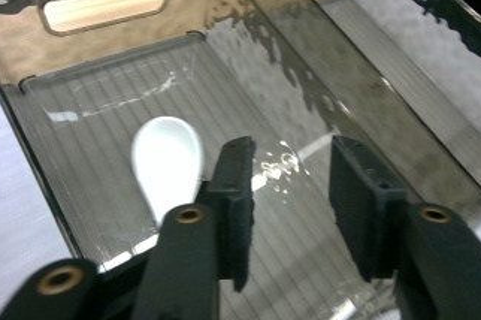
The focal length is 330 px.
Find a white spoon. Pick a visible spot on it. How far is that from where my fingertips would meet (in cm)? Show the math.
Where the fingertips would meet: pixel (293, 162), depth ≈ 11.4 cm
White spoon: pixel (168, 154), depth ≈ 20.8 cm
Ahead = object depth - fingertip depth = 20.8 - 11.4 = 9.4 cm
Right of the fingertips ≈ -7.2 cm
Down from the fingertips ≈ 0.2 cm
Distance = sqrt(ahead^2 + right^2 + down^2) = sqrt(9.4^2 + (-7.2)^2 + 0.2^2) = 11.8 cm
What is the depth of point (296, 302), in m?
0.202
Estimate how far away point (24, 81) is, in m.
0.225
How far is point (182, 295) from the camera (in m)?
0.049
